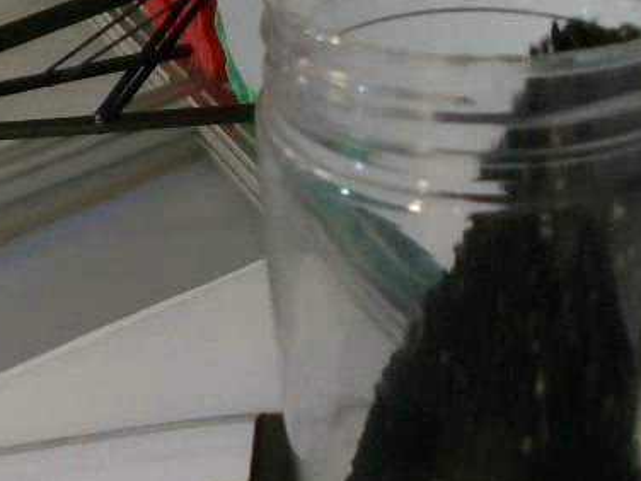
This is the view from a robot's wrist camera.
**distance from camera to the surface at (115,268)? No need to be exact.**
107 centimeters.

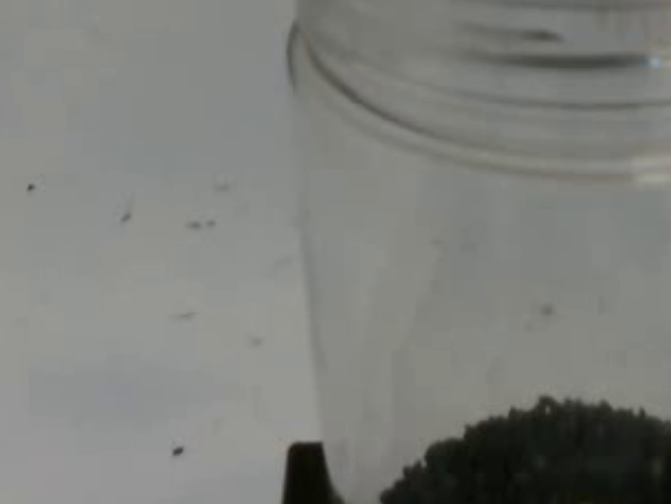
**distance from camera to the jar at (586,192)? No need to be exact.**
12 centimeters.

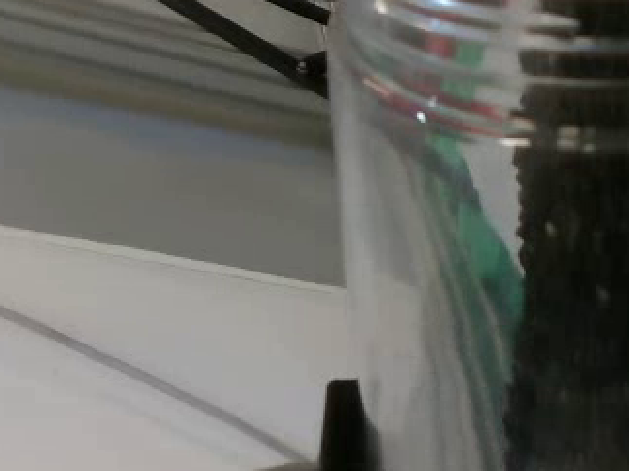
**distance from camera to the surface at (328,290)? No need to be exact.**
105 centimeters.

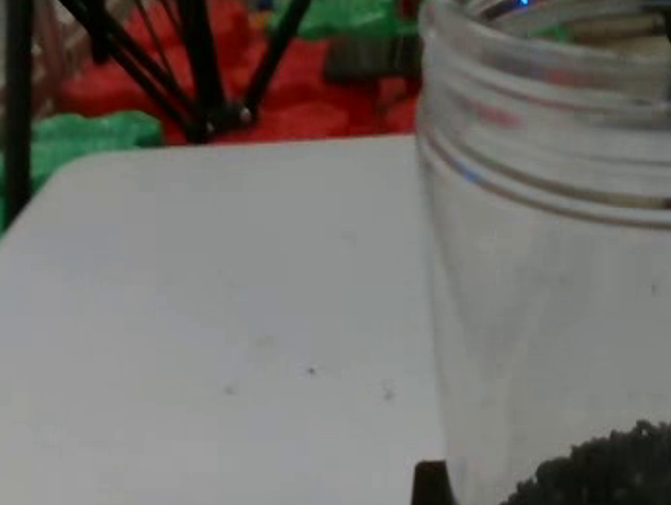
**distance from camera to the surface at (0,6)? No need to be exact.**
105 centimeters.

